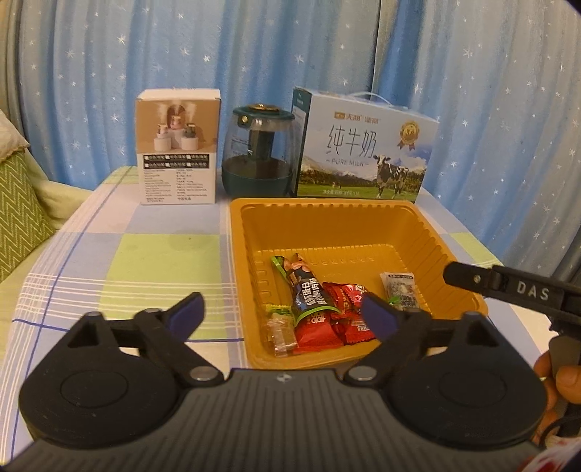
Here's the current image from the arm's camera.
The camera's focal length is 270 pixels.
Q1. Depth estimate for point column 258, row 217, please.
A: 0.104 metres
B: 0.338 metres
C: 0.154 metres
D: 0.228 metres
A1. B

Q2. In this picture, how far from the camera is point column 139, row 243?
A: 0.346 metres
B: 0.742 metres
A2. A

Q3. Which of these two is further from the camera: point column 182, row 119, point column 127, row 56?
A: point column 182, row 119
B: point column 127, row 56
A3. B

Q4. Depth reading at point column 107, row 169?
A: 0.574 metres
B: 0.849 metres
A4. B

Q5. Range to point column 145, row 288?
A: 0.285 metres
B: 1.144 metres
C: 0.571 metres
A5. A

